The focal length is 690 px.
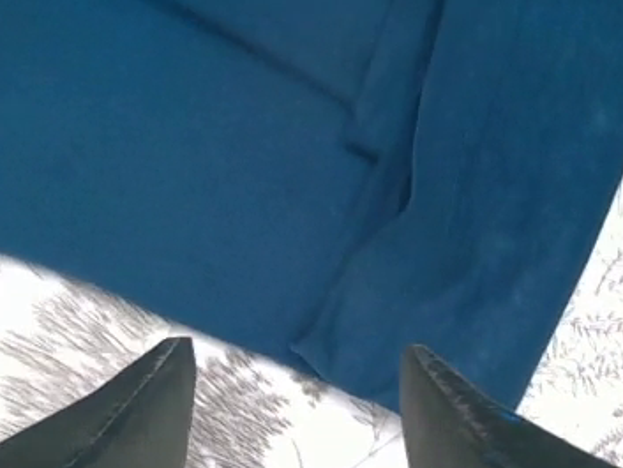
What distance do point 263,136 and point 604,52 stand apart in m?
0.122

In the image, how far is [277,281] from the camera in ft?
0.804

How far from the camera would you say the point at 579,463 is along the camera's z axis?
0.083 m

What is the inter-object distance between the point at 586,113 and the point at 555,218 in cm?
3.8

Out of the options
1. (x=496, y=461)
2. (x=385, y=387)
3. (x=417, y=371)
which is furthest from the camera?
(x=385, y=387)

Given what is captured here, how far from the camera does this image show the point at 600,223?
0.240 m

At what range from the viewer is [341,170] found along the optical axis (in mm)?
248

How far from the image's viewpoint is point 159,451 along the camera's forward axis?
120 mm

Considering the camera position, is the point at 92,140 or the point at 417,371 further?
the point at 92,140

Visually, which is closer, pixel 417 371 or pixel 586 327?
pixel 417 371

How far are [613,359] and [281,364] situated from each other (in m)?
0.123

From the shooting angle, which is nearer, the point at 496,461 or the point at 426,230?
the point at 496,461

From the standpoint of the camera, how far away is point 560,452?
86 millimetres

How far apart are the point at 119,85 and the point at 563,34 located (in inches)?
6.13

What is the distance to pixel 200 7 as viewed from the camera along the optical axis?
0.808ft

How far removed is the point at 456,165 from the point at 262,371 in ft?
0.329

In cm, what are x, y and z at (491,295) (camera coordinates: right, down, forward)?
(6.2, 2.1, 23.9)

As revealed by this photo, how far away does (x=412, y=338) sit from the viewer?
23.7 centimetres

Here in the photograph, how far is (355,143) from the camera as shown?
24.8 centimetres

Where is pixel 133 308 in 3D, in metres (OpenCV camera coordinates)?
(-0.063, 0.026, 0.244)

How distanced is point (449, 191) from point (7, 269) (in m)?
0.158

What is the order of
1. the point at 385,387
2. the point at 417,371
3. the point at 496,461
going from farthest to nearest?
the point at 385,387 → the point at 417,371 → the point at 496,461

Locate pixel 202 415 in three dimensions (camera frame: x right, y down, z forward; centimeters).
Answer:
(-3.9, 6.5, 24.4)
